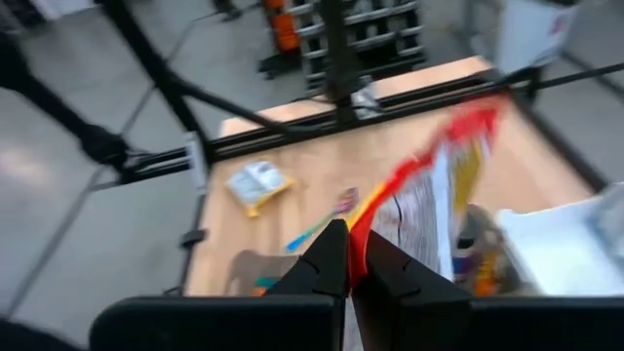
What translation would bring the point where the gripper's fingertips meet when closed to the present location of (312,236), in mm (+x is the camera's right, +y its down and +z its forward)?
(-12, 92, 488)

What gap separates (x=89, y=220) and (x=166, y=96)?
2.029 metres

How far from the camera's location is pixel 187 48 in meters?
4.003

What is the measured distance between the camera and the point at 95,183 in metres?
2.484

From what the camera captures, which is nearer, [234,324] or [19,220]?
[234,324]

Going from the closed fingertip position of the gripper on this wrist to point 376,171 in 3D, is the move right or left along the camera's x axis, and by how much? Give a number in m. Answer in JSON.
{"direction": "right", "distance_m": 0.124}

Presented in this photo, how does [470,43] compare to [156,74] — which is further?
[470,43]

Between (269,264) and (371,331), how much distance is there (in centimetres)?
52.5

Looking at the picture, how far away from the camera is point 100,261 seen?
6.236ft

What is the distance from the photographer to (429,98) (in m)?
0.768

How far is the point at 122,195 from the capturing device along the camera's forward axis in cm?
230.2

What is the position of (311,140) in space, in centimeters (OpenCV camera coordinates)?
(-0.5, -9.2, 79.1)

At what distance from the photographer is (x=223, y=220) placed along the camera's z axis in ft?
2.242

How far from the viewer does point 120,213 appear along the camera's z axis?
7.121ft

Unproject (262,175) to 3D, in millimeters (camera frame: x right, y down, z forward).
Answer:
(-111, -6, 694)

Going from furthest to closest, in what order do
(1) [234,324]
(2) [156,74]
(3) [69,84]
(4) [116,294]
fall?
(3) [69,84] > (4) [116,294] > (2) [156,74] > (1) [234,324]

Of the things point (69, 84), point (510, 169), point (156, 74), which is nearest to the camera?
point (510, 169)

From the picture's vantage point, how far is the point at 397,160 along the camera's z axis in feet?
2.216

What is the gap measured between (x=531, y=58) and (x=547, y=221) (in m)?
2.051

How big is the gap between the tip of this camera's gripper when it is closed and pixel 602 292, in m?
0.500

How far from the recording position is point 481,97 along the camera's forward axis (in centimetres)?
74.0

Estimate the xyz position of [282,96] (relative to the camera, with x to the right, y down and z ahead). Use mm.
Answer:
(-260, -680, 2624)

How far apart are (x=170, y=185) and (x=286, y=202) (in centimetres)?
184.1

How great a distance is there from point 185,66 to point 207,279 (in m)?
3.573

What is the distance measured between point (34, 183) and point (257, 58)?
2.247 meters

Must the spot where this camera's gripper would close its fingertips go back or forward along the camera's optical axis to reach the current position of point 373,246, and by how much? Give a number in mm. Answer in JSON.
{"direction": "back", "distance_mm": 27}

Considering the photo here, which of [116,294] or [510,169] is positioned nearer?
[510,169]
